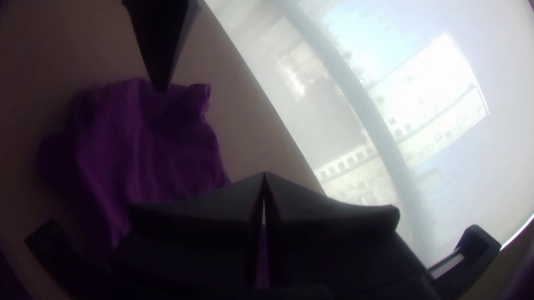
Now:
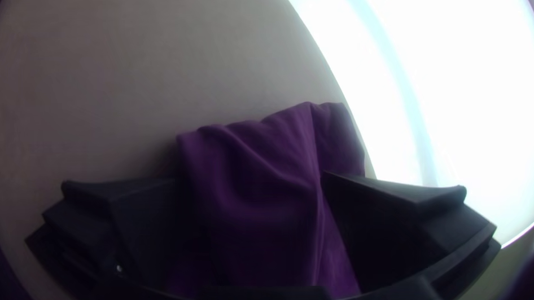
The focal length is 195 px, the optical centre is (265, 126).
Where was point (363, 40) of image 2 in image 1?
[295, 56]
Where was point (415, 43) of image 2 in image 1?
[346, 44]
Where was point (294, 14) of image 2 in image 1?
[212, 42]
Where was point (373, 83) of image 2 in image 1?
[311, 93]
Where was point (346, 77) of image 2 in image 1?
[284, 94]
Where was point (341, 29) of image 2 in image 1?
[275, 50]
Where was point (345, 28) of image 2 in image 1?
[278, 49]
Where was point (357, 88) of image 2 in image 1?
[296, 102]
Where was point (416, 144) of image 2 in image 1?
[371, 147]
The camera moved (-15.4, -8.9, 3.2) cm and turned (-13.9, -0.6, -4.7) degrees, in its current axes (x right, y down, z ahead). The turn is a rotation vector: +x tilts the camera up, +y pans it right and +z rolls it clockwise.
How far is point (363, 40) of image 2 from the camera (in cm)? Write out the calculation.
Match in image 1: (295, 56)
Lens distortion: too large to triangulate
Depth by eye ≈ 45.0 cm
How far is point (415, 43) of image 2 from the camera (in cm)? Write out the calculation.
Match in image 1: (346, 44)
Lens distortion: too large to triangulate
Depth by eye ≈ 37.0 cm
